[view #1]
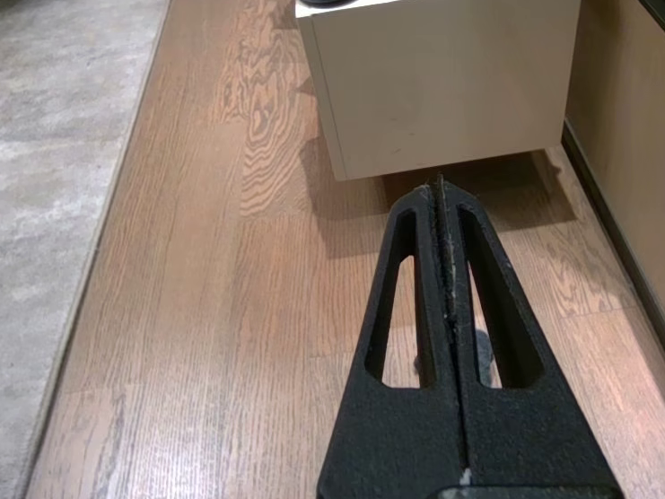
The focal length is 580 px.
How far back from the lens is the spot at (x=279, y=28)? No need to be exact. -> 1.50 m
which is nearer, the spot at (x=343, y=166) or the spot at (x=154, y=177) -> the spot at (x=343, y=166)
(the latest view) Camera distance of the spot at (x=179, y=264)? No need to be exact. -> 1.03 m
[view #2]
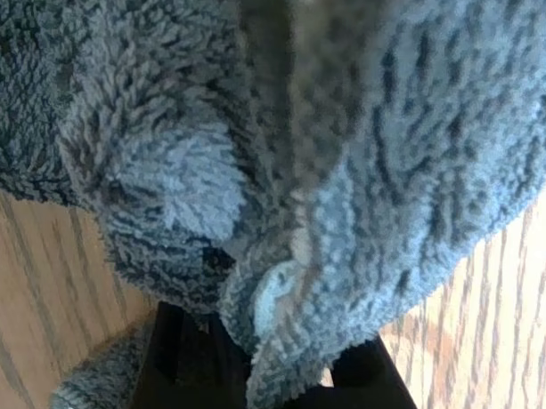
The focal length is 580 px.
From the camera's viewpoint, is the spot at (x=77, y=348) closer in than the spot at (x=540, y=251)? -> yes
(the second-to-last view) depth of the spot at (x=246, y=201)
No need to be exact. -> 1.10 m
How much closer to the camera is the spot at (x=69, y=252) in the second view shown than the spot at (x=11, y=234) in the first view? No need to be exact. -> 1.02 m
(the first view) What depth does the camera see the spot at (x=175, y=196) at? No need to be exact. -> 1.15 m
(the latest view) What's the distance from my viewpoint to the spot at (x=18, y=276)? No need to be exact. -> 0.13 m
